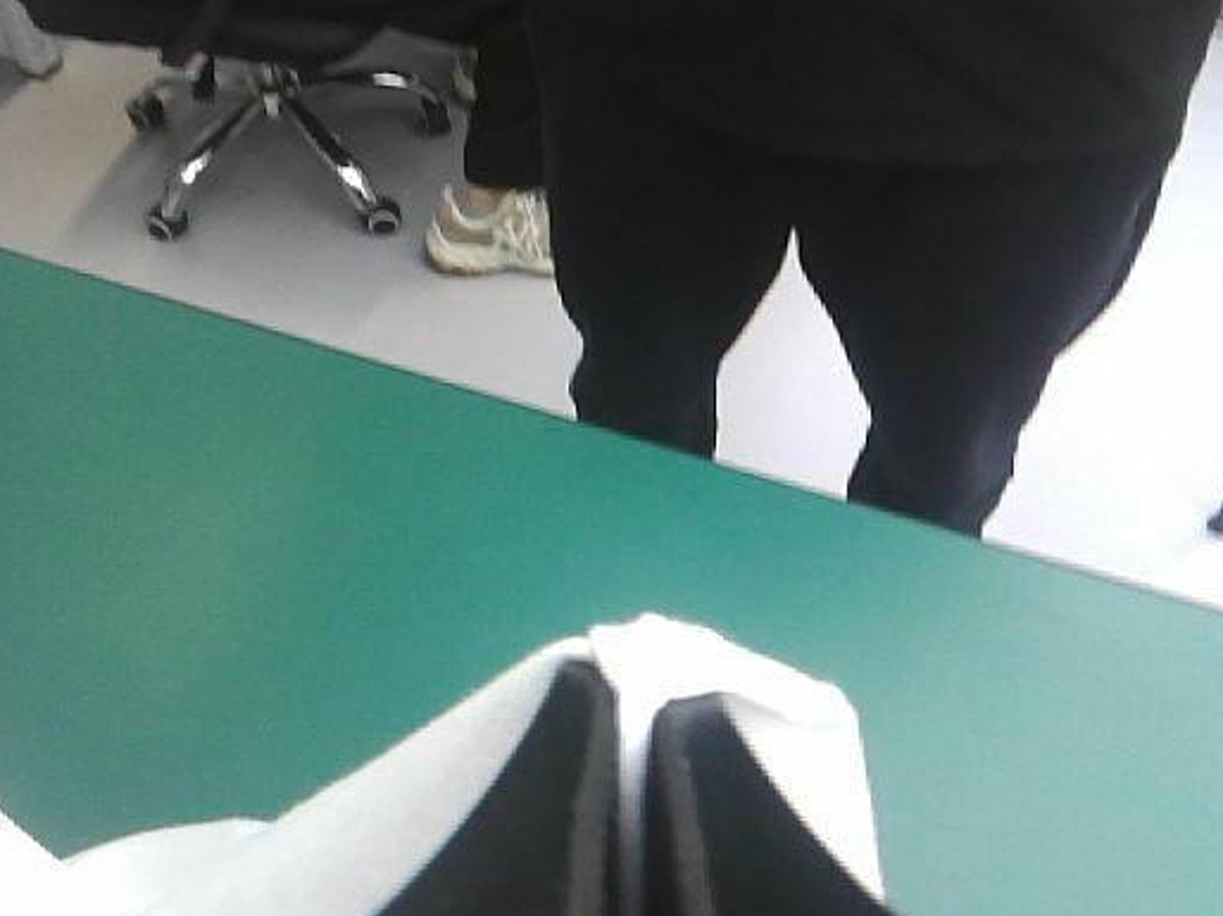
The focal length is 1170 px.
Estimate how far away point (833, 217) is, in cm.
76.9
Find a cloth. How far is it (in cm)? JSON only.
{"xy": [957, 277], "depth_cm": 74.5}
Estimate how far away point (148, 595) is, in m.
0.523
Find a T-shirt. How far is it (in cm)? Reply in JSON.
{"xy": [876, 39], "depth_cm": 61.6}
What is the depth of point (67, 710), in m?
0.487
